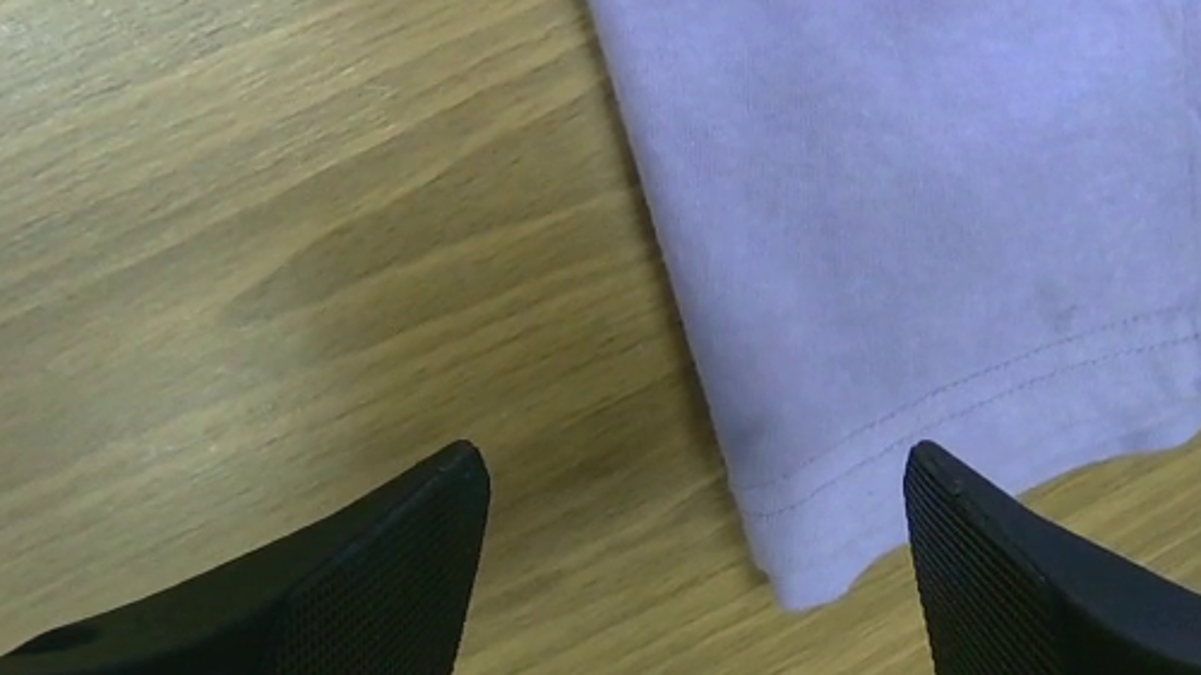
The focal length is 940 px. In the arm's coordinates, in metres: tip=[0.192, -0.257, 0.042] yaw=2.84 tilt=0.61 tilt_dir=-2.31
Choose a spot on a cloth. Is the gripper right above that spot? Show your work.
Cloth: at (949, 20)
Where the gripper would land: (649, 396)
Offset right in the image ≈ 0.055 m
Offset up in the image ≈ 0.068 m
Image right, in the arm's axes = (cos(yaw), sin(yaw)) = (cos(2.84), sin(2.84)) = (-0.955, 0.297)
Image up, in the arm's axes = (-sin(yaw), cos(yaw)) = (-0.297, -0.955)
Move = offset right × image right + offset up × image up = 0.055 × (-0.955, 0.297) + 0.068 × (-0.297, -0.955) = (-0.073, -0.049) m
Goal = tip + move = (0.192, -0.257) + (-0.073, -0.049) = (0.119, -0.306) m
Length of the move = √((-0.073)² + (-0.049)²) = 0.088 m
Lined up (within 0.02 m)? 0.088 ≥ 0.02, so no
